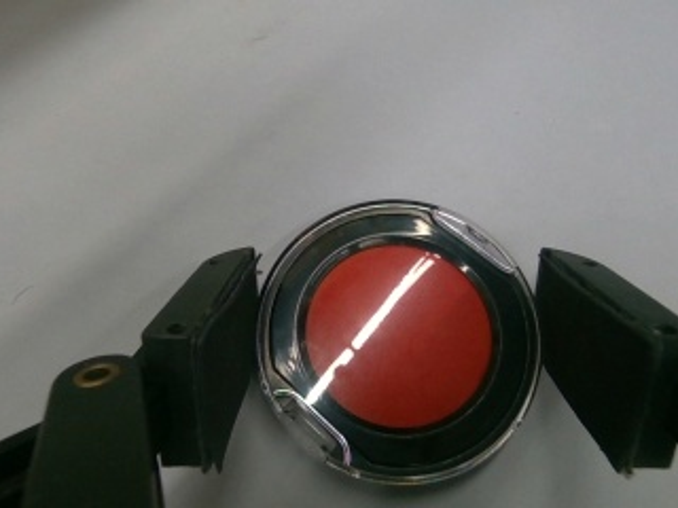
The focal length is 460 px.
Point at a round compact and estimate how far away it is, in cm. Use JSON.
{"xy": [399, 350], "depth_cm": 8.4}
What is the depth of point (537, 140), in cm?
13.0
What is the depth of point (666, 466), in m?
0.066
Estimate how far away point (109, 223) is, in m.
0.119
